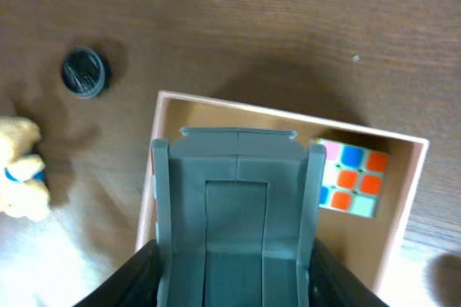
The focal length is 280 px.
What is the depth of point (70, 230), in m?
0.36
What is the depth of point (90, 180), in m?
0.34
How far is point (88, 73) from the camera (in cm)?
30.7
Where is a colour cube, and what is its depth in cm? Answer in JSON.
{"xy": [355, 169], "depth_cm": 23.0}
